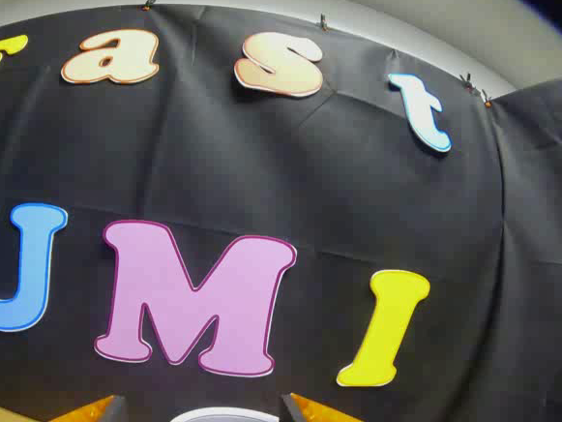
Tell me which of point [364, 62] and point [202, 381] sits nearer to the lens.
Answer: Point [202, 381]
What's the z-distance of point [326, 353] from the camera? (Unit: cm)
Answer: 58.9 centimeters
Is point [238, 100] in excess of 46 centimeters from the lens?
Answer: Yes
Range to point [192, 334]? (Unit: cm)
Answer: 52.5 centimeters
